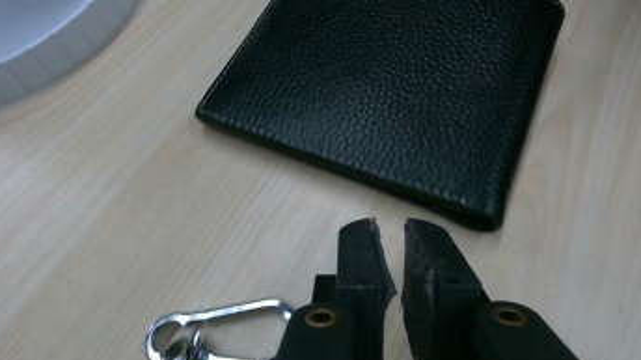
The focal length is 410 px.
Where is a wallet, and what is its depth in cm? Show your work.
Pixel: (382, 88)
Edge pixels: (251, 34), (531, 119)
Apparent size = sqrt((531 - 251)^2 + (119 - 34)^2) = 293 px
Real size ≈ 11.2 cm
Depth = focal length * real size / apparent size = 410 * 11.2 / 293 = 15.7 cm
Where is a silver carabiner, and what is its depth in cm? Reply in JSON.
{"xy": [185, 357], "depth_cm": 12.0}
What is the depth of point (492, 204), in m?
0.131
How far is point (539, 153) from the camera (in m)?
0.151
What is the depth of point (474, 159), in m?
0.137
